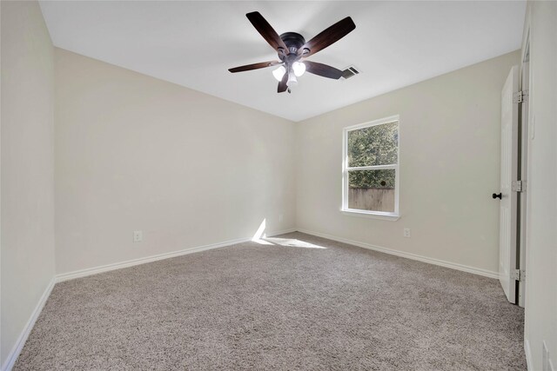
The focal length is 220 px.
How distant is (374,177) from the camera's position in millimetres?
3436

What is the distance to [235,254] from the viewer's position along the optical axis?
311 cm

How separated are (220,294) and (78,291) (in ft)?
4.23

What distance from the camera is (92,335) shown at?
143 cm

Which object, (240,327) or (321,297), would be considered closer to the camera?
(240,327)

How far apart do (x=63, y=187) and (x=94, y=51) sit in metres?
1.41

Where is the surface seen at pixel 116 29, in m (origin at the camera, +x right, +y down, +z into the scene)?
(-1.42, -1.37, 1.95)

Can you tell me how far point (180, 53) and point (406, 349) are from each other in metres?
3.08

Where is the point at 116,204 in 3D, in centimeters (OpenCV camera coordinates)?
(-185, 22, 254)

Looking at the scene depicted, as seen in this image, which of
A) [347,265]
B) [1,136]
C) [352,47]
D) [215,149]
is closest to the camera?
[1,136]

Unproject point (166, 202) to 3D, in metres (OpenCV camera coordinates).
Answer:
(-1.47, 0.23, 2.92)

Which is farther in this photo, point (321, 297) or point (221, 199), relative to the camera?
point (221, 199)

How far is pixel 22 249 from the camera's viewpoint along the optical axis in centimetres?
145

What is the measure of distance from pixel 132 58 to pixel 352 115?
9.97ft

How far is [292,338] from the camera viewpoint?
1402mm

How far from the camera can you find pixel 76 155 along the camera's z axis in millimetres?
2307

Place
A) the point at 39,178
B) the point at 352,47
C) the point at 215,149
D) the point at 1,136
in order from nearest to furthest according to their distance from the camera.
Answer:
the point at 1,136
the point at 39,178
the point at 352,47
the point at 215,149

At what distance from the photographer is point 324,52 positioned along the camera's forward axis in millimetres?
2246

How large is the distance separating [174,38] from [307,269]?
2700mm

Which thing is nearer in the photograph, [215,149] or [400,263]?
[400,263]

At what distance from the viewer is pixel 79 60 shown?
2316 mm

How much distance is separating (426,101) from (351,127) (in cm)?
109

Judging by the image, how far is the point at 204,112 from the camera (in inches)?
129
